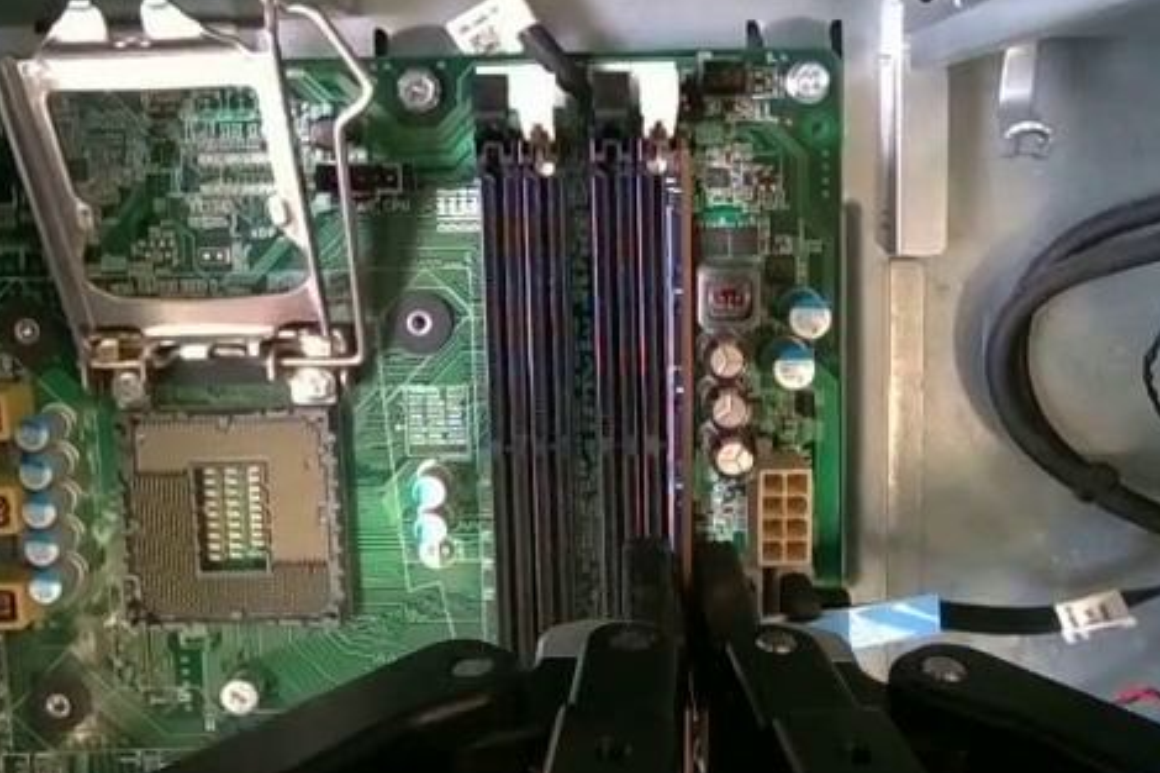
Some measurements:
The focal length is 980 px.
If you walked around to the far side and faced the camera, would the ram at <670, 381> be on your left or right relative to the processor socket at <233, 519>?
Left

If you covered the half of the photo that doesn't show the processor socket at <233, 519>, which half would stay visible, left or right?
Left

